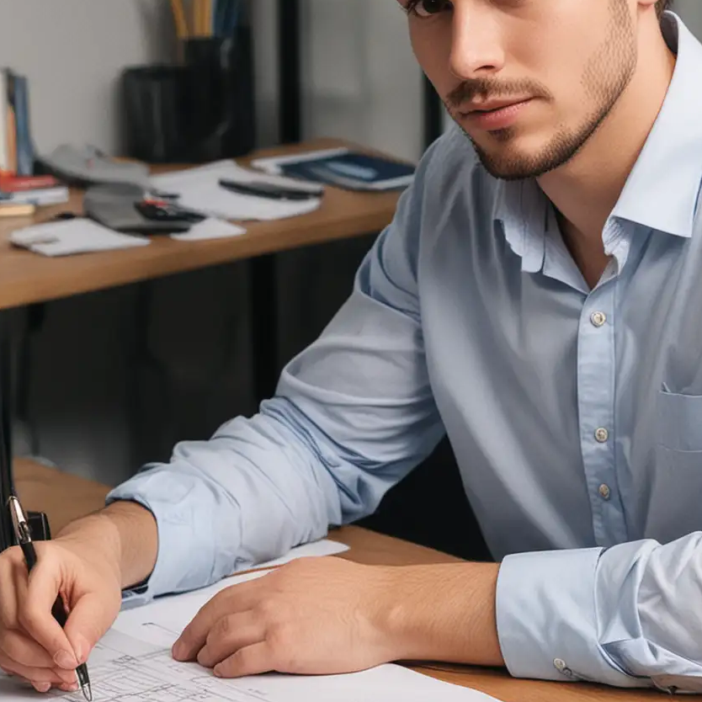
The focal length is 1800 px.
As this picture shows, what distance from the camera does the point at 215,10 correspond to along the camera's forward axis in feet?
10.7

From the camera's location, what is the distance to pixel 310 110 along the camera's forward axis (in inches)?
132

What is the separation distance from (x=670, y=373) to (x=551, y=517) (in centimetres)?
19

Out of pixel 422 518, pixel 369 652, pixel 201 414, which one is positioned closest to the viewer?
pixel 369 652

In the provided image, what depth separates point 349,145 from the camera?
3.25 metres

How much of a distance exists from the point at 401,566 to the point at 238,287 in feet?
7.14

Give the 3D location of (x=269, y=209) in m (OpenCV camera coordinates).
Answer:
(-0.12, -0.21, 2.71)

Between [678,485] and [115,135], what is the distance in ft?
6.57

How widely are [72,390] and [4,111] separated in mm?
650

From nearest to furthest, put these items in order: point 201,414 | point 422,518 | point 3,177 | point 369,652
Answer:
point 369,652
point 422,518
point 3,177
point 201,414

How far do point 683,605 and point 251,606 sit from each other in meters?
0.29

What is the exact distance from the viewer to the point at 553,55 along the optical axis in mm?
1385

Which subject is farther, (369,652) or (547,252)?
(547,252)

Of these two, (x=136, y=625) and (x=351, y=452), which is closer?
(x=136, y=625)

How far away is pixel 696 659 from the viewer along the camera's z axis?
46.3 inches

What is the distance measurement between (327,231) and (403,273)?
42.2 inches

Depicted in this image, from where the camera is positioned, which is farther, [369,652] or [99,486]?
[99,486]

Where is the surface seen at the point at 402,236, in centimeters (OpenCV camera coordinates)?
(5, -10, 160)

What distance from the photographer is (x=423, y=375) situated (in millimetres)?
1598

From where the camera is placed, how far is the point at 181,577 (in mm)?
1374

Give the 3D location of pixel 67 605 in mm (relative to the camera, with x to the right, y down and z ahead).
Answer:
(-191, 172, 1226)

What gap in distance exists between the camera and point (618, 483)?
146cm

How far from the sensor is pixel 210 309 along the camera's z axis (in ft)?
11.2
